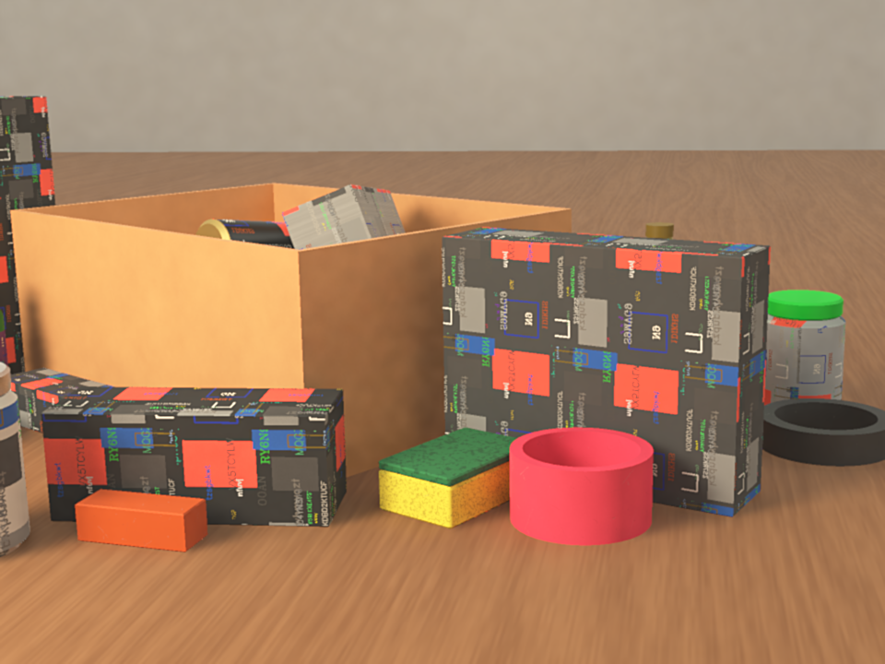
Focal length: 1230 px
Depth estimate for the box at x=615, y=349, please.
That's 32.4 inches.
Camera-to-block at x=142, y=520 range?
Roughly 30.0 inches from the viewpoint.
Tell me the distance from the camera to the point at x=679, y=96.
The depth is 155.1 inches.
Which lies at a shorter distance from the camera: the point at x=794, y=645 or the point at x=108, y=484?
The closer one is the point at x=794, y=645.
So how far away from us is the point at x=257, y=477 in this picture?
That's 31.2 inches.
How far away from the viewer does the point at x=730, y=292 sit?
That's 30.4 inches.
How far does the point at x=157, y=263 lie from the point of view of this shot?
It's about 37.5 inches away.
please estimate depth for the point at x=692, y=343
31.2 inches, roughly.
